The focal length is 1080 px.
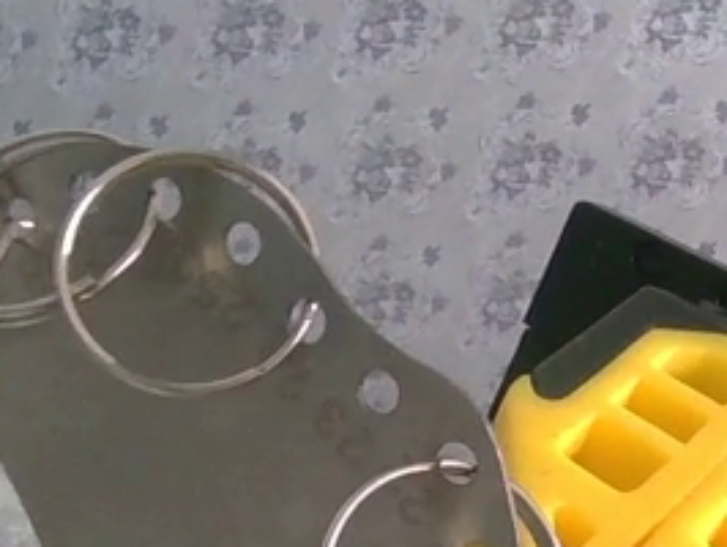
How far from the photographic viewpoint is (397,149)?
0.68 m

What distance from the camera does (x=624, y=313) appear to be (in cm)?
14.5

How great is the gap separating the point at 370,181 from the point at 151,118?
0.14 m

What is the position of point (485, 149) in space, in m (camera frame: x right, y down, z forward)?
(0.076, -0.077, 0.669)

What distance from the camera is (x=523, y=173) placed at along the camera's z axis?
66.6cm

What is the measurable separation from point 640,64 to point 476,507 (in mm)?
570

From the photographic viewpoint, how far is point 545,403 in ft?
0.41

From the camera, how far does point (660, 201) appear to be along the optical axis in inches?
25.66

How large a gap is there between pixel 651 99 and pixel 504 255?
133 mm

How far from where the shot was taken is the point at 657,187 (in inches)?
25.58

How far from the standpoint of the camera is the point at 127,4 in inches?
27.40

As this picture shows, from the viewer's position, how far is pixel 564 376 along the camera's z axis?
130mm

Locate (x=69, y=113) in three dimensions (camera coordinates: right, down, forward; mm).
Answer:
(-178, -98, 720)

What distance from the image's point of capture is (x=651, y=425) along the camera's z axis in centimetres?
12.7

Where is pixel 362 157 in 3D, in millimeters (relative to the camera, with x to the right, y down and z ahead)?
(1, -71, 686)
